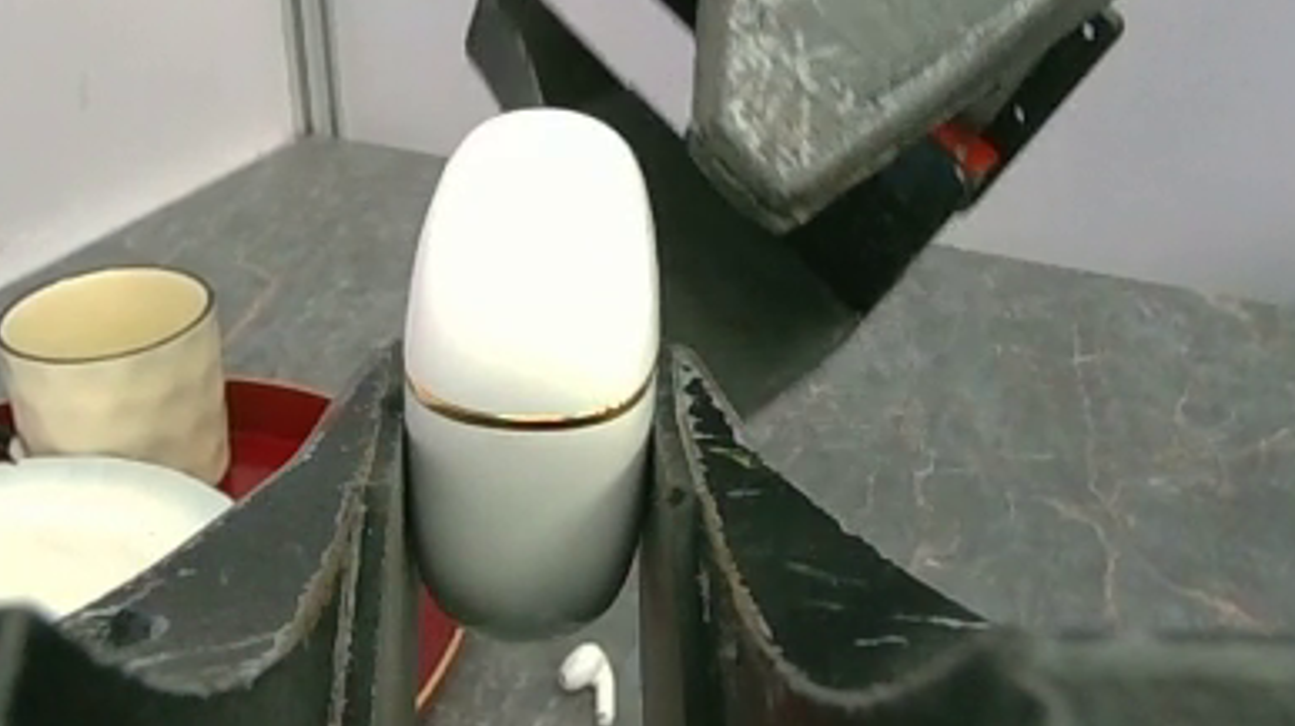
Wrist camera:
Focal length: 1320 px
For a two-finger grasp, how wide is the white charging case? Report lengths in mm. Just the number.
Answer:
21
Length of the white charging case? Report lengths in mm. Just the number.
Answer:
48
